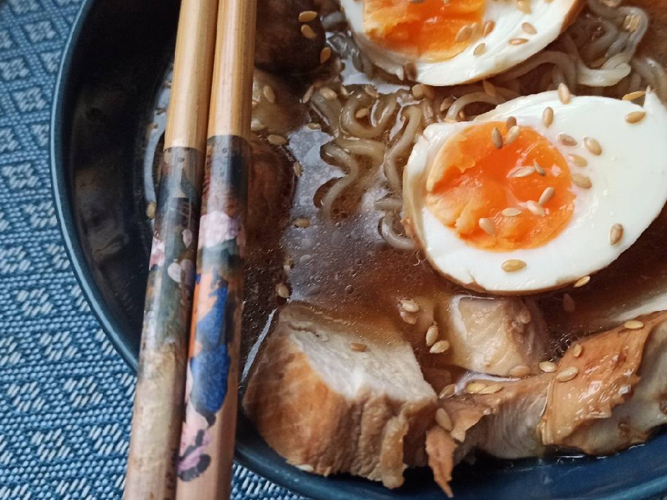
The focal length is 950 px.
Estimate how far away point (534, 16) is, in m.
0.201
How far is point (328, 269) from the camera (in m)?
0.199
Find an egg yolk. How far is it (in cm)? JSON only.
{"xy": [500, 189], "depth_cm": 18.8}
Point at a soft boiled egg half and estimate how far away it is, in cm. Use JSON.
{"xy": [538, 189], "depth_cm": 18.7}
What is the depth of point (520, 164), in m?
0.189
